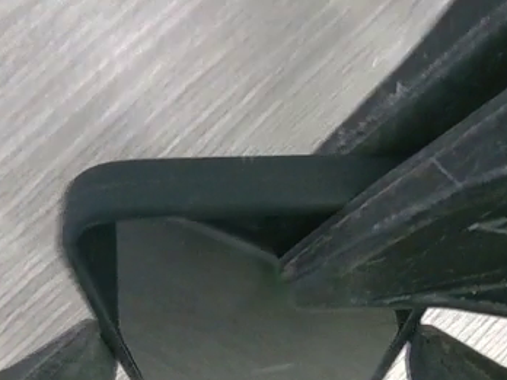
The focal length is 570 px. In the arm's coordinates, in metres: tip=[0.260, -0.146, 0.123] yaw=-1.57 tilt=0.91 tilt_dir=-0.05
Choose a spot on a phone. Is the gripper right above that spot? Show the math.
Phone: at (230, 335)
Spot straight below the gripper: (260, 335)
Gap right in the image ≈ -0.007 m
Gap up in the image ≈ 0.002 m
Image right, in the arm's axes = (cos(yaw), sin(yaw)) = (cos(-1.57), sin(-1.57)) = (0.001, -1.000)
Image up, in the arm's axes = (-sin(yaw), cos(yaw)) = (1.000, 0.001)
Move = gap right × image right + gap up × image up = -0.007 × (0.001, -1.000) + 0.002 × (1.000, 0.001) = (0.002, 0.007) m
New position = tip + move = (0.260, -0.146) + (0.002, 0.007) = (0.262, -0.139) m
Length of the move = √(0.002² + 0.007²) = 0.007 m
Lined up (within 0.02 m)? 0.007 < 0.02, so yes
